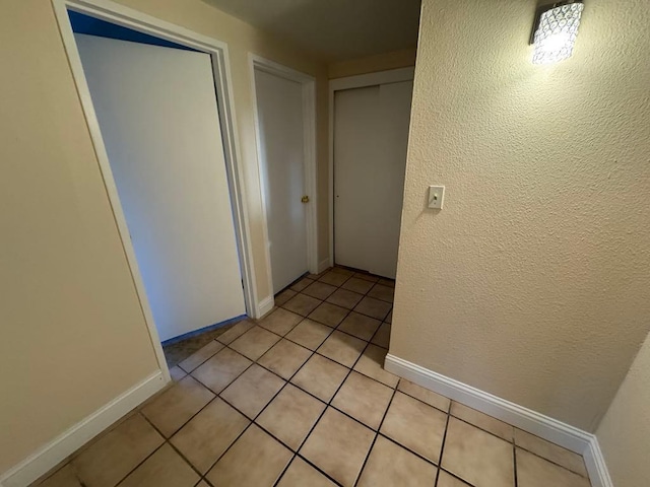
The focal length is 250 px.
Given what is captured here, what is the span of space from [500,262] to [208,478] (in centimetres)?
160

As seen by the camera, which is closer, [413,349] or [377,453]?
[377,453]

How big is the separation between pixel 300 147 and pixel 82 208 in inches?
69.3

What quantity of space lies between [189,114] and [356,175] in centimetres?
162

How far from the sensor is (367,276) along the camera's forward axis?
9.46ft

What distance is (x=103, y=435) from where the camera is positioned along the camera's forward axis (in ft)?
4.19

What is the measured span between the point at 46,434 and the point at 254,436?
910 millimetres

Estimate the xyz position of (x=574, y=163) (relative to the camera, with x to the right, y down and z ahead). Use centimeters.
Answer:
(91, -29, 92)

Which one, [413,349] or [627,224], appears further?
[413,349]

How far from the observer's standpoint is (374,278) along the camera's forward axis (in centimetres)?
284

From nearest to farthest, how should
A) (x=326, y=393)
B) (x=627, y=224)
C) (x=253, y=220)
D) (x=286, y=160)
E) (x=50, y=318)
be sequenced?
1. (x=627, y=224)
2. (x=50, y=318)
3. (x=326, y=393)
4. (x=253, y=220)
5. (x=286, y=160)

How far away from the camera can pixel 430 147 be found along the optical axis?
114 cm

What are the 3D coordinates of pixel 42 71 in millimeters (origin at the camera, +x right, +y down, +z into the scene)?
(-1058, -644, 947)

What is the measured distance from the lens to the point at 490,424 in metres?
1.31

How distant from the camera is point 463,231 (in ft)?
3.84

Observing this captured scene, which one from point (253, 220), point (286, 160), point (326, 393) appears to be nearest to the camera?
point (326, 393)

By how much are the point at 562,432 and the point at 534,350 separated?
1.38ft

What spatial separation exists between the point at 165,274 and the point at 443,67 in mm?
1960

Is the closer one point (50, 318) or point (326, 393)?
point (50, 318)

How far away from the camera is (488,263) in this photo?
1166 millimetres

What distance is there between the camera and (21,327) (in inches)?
40.2

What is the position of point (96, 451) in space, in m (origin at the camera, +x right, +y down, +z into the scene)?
(-1.09, 1.00, 1.21)

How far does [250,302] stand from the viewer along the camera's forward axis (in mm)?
2123
